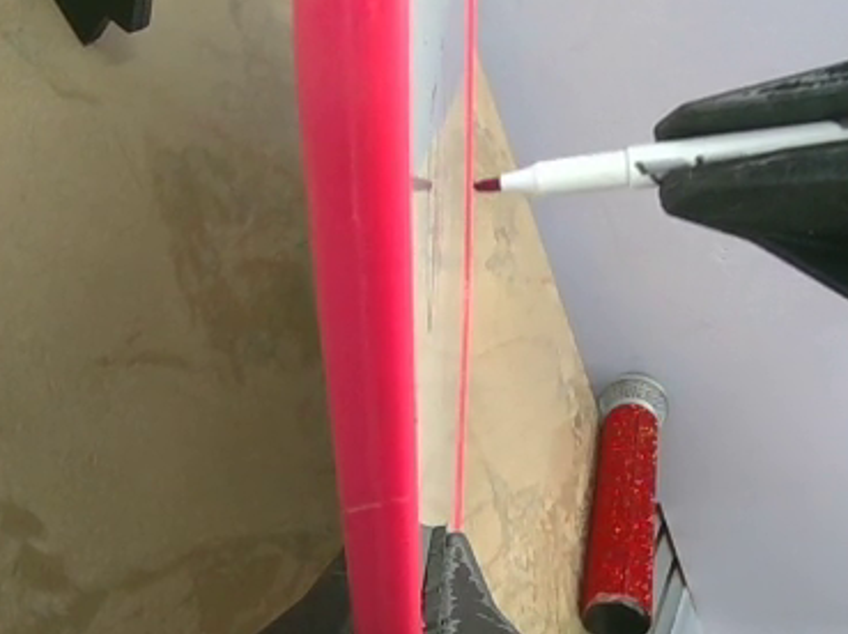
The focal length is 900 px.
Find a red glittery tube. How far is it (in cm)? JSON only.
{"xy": [617, 596], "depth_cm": 50.7}
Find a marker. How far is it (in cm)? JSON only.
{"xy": [633, 168], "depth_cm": 20.1}
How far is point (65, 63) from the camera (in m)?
0.255
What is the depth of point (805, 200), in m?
0.195
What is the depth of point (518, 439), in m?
0.501
